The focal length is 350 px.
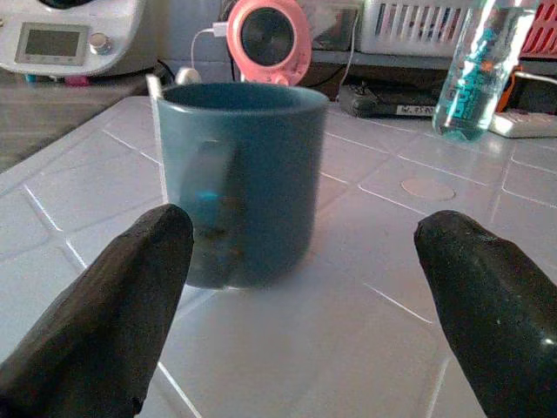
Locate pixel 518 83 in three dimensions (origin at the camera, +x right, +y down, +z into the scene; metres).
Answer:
(0.366, -0.187, 0.540)

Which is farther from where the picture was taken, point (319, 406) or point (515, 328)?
point (319, 406)

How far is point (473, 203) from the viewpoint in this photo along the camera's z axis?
10.85 inches

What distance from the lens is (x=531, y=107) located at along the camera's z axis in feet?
1.793

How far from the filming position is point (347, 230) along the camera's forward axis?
0.228m

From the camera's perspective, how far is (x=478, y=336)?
2.90 inches

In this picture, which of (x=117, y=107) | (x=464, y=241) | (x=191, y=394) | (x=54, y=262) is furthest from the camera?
(x=117, y=107)

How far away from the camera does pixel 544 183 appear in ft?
1.057

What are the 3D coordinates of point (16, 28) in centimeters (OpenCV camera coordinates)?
(-43.2, -29.2, 58.6)

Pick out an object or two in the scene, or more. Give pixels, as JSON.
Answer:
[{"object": "blue ceramic mug", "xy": [235, 178]}]

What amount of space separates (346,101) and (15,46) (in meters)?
0.548

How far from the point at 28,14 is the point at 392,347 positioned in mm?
742

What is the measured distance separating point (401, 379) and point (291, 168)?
0.094 m

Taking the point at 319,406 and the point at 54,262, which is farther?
the point at 54,262

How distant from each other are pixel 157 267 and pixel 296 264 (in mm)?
119

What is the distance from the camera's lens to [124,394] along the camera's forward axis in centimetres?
6.4

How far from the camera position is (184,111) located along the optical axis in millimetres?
139

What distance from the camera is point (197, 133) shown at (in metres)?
0.141
